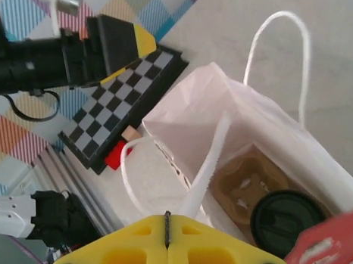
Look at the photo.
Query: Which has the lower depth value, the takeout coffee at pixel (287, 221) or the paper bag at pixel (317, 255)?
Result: The paper bag is in front.
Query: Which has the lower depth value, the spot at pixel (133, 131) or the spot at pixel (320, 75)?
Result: The spot at pixel (320, 75) is in front.
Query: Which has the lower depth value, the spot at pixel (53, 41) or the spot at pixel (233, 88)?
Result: The spot at pixel (53, 41) is in front.
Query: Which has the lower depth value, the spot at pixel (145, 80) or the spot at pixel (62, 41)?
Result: The spot at pixel (62, 41) is in front.
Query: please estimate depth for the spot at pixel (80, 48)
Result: 28.9 cm from the camera.
